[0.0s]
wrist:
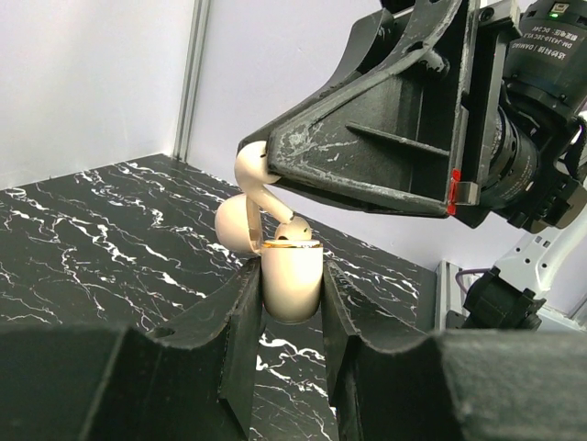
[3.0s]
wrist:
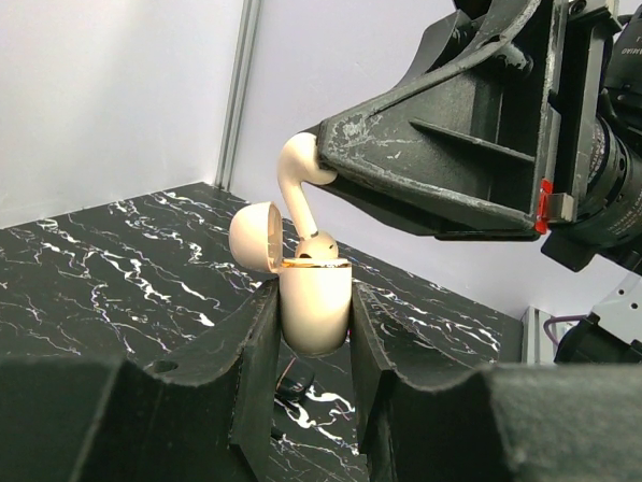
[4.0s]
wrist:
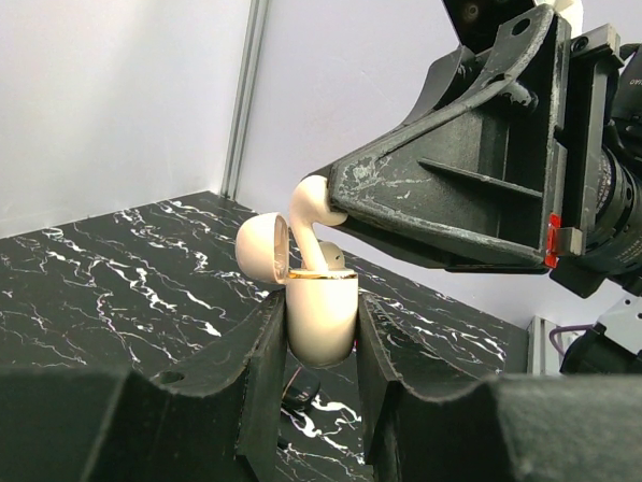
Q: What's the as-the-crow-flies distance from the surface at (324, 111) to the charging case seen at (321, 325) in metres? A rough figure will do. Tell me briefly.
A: Just about 0.81 m.
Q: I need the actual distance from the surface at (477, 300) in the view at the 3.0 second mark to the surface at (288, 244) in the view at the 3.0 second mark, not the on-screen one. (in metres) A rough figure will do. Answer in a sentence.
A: It's about 0.40 m.
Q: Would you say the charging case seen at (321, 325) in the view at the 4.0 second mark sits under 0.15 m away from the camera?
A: Yes
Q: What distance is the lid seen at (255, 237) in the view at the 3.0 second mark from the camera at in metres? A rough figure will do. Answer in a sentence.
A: The depth is 0.12 m.
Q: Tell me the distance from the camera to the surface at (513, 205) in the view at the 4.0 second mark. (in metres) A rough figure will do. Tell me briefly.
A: About 0.15 m.
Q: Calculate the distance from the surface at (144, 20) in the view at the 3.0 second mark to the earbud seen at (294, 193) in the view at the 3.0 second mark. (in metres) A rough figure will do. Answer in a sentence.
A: The distance is about 0.71 m.
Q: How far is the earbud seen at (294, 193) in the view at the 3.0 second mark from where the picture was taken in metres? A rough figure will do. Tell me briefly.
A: About 0.12 m.
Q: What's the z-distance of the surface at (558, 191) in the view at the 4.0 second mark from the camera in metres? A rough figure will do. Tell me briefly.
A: Around 0.16 m.
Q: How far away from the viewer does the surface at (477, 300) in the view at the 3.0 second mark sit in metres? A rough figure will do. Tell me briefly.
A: 0.84 m or so.
